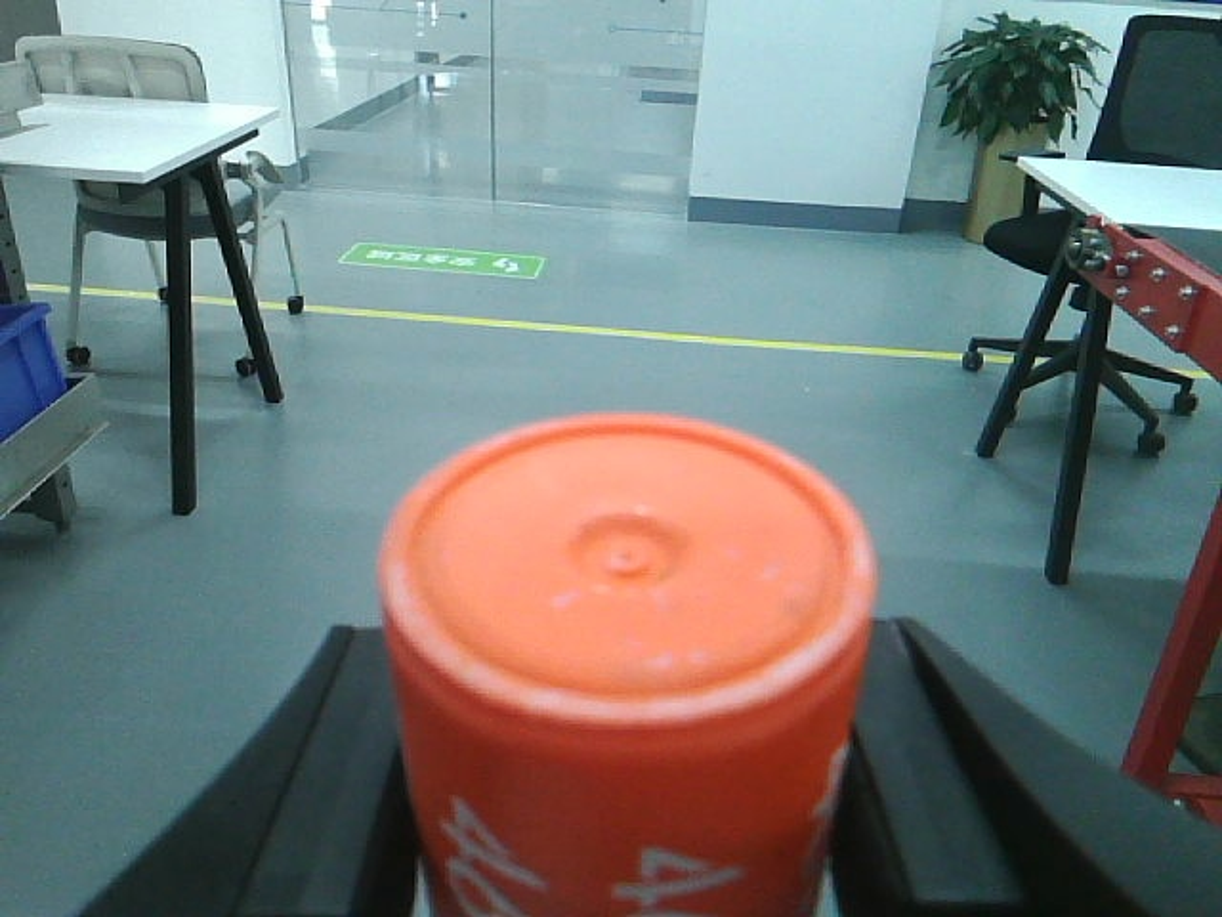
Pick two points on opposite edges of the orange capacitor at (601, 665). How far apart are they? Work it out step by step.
Real size ≈ 3.8 cm
Endpoints: (392, 665), (863, 665)
Size in the image = 863 - 392 = 471 px
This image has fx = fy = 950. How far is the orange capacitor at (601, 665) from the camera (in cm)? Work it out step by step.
Distance from the camera = focal length * real size / size in the image = 950 * 3.8 / 471 = 7.7 cm
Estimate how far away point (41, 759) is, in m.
1.43
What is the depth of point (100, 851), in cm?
129.3
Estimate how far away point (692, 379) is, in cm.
277.7
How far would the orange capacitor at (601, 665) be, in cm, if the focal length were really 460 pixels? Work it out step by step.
Distance from the camera = focal length * real size / size in the image = 460 * 3.8 / 471 = 3.7 cm
